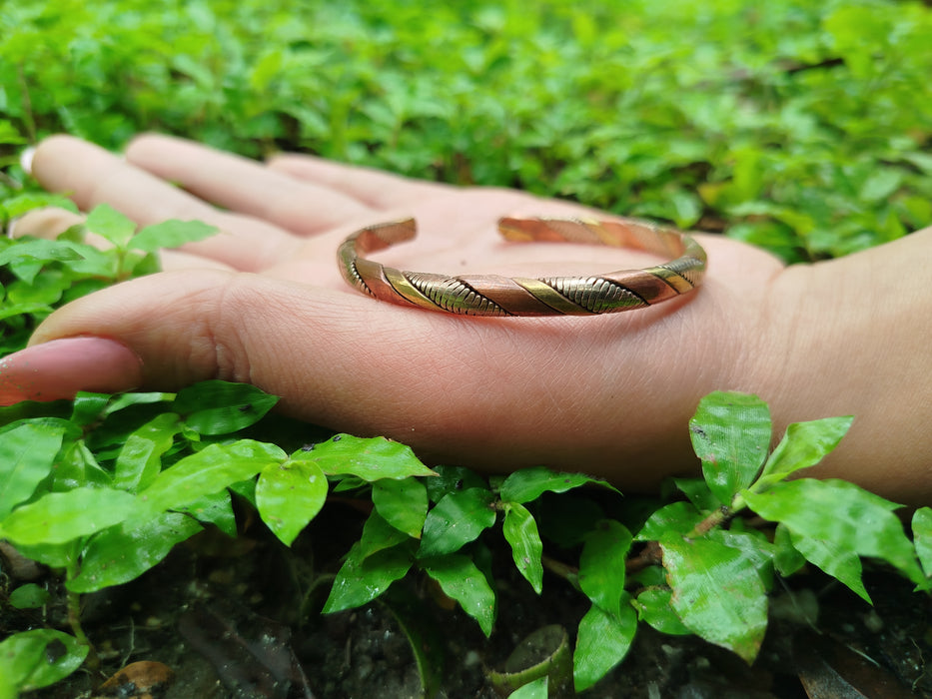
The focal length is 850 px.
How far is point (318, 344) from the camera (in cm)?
15.4
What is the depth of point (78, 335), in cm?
14.9
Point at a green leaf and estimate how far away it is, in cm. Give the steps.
Location: (839, 520)
Edge pixels: (745, 492), (913, 548)
Size in pixels = sqrt((913 - 745)**2 + (548 - 492)**2) = 177 px
Physical size ~ 2.6 cm
Depth = focal length * physical size / size in pixels = 850 * 2.6 / 177 = 12.5 cm
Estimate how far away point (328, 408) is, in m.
0.157
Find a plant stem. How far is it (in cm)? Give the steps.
Location: (77, 621)
Edge pixels: (66, 567), (92, 671)
Size in pixels = sqrt((92 - 66)**2 + (671 - 567)**2) = 107 px
Physical size ~ 1.7 cm
Depth = focal length * physical size / size in pixels = 850 * 1.7 / 107 = 13.5 cm
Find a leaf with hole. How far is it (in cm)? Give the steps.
Location: (716, 593)
Edge pixels: (671, 533), (759, 650)
Size in pixels = sqrt((759 - 671)**2 + (650 - 533)**2) = 146 px
Physical size ~ 2.2 cm
Depth = focal length * physical size / size in pixels = 850 * 2.2 / 146 = 12.8 cm
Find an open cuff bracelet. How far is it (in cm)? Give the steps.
Location: (531, 290)
Edge pixels: (343, 275), (702, 269)
Size in pixels = sqrt((702 - 343)**2 + (275 - 269)**2) = 359 px
Physical size ~ 6.8 cm
Depth = focal length * physical size / size in pixels = 850 * 6.8 / 359 = 16.1 cm
